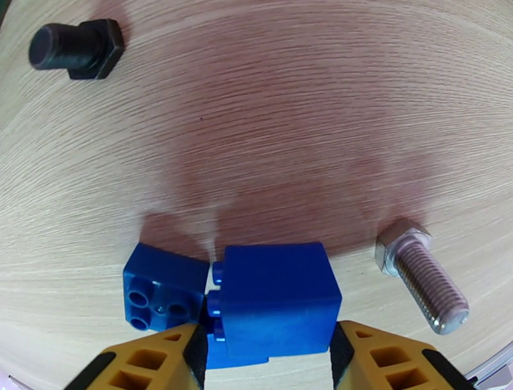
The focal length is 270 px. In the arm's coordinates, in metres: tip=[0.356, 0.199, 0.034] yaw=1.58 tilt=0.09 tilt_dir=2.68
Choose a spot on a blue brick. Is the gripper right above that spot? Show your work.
Blue brick: pixel (276, 295)
Spot straight below the gripper: (271, 336)
Gap right in the image ≈ 0.001 m
Gap up in the image ≈ 0.021 m
Image right, in the arm's axes = (cos(yaw), sin(yaw)) = (cos(1.58), sin(1.58)) = (-0.009, 1.000)
Image up, in the arm's axes = (-sin(yaw), cos(yaw)) = (-1.000, -0.009)
Move = gap right × image right + gap up × image up = 0.001 × (-0.009, 1.000) + 0.021 × (-1.000, -0.009) = (-0.021, 0.001) m
Goal = tip + move = (0.356, 0.199) + (-0.021, 0.001) = (0.335, 0.200) m
Distance to move = √((-0.021)² + 0.001²) = 0.021 m
Lined up (within 0.02 m)? 0.021 ≥ 0.02, so no
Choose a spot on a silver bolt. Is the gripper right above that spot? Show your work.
Silver bolt: pixel (422, 276)
Spot straight below the gripper: (271, 336)
Gap right in the image ≈ 0.054 m
Gap up in the image ≈ 0.023 m
Image right, in the arm's axes = (cos(yaw), sin(yaw)) = (cos(1.58), sin(1.58)) = (-0.009, 1.000)
Image up, in the arm's axes = (-sin(yaw), cos(yaw)) = (-1.000, -0.009)
Move = gap right × image right + gap up × image up = 0.054 × (-0.009, 1.000) + 0.023 × (-1.000, -0.009) = (-0.023, 0.054) m
Goal = tip + move = (0.356, 0.199) + (-0.023, 0.054) = (0.333, 0.253) m
Distance to move = √((-0.023)² + 0.054²) = 0.059 m
Lined up (within 0.02 m)? 0.059 ≥ 0.02, so no
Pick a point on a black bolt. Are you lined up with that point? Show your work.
Black bolt: pixel (76, 42)
Spot straight below the gripper: (271, 336)
Gap right in the image ≈ -0.054 m
Gap up in the image ≈ 0.102 m
Image right, in the arm's axes = (cos(yaw), sin(yaw)) = (cos(1.58), sin(1.58)) = (-0.009, 1.000)
Image up, in the arm's axes = (-sin(yaw), cos(yaw)) = (-1.000, -0.009)
Move = gap right × image right + gap up × image up = -0.054 × (-0.009, 1.000) + 0.102 × (-1.000, -0.009) = (-0.102, -0.055) m
Goal = tip + move = (0.356, 0.199) + (-0.102, -0.055) = (0.254, 0.144) m
Distance to move = √((-0.102)² + (-0.055)²) = 0.116 m
Lined up (within 0.02 m)? 0.116 ≥ 0.02, so no
